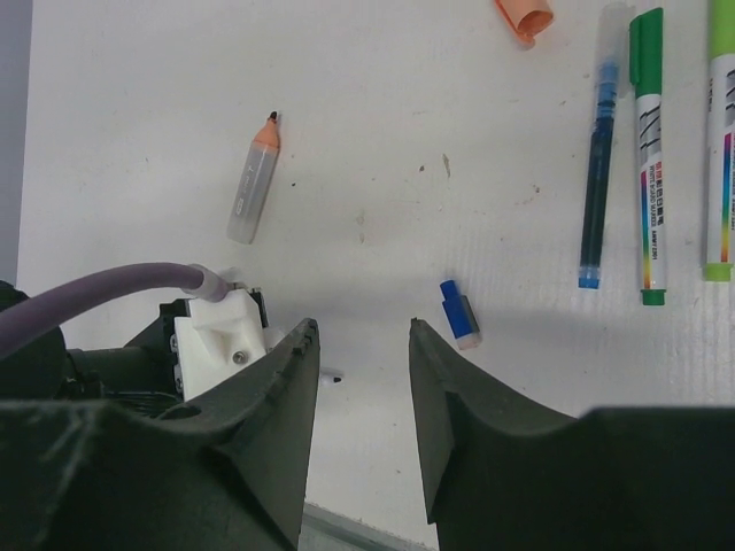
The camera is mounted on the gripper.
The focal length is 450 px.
After rotating the image 180 degrees, does the orange cap at (526, 16) appear to the left of the pen at (647, 28)?
Answer: no
If this photo were flipped vertically, would the orange cap at (526, 16) appear on the left or right side of the gripper?
Answer: right
If the camera were level and pointing due south, would the pen at (647, 28) be toward the east or west?
Answer: west
